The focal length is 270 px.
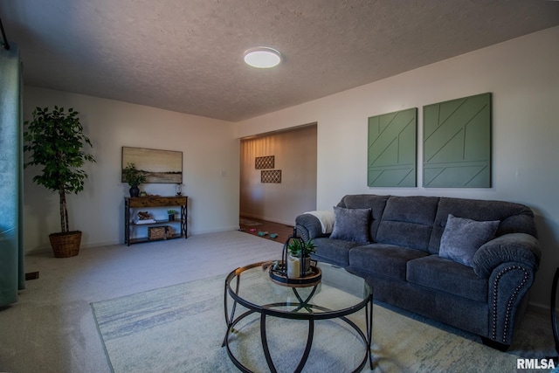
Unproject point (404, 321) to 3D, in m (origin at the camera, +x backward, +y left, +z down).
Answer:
(-2.17, -1.00, 1.08)

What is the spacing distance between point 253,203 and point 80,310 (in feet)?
20.2

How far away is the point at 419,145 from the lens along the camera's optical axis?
3.23m

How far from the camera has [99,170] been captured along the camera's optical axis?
15.0ft

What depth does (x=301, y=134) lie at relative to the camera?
678cm

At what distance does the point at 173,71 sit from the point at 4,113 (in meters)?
1.65

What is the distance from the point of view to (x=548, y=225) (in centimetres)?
239

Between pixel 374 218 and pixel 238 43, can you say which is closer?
pixel 238 43

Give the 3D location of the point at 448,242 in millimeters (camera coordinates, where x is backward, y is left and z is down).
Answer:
(-2334, -1445, 478)

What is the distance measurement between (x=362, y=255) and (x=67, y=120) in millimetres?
4223

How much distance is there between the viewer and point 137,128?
4.92 meters

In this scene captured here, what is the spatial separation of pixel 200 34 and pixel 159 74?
1.25 m

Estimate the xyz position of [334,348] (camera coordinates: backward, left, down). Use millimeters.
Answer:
(-1811, -368, 1077)

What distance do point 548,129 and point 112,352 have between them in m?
3.83

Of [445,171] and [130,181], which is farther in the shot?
[130,181]

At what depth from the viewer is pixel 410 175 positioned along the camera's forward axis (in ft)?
10.8

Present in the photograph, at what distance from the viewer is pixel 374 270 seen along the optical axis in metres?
2.47

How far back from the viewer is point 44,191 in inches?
162

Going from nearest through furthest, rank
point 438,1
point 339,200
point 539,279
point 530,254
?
1. point 530,254
2. point 438,1
3. point 539,279
4. point 339,200

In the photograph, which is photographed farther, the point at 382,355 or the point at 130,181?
the point at 130,181

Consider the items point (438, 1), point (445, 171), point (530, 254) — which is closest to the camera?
point (530, 254)

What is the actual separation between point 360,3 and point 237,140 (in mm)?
4560

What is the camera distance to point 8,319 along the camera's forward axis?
83.9 inches
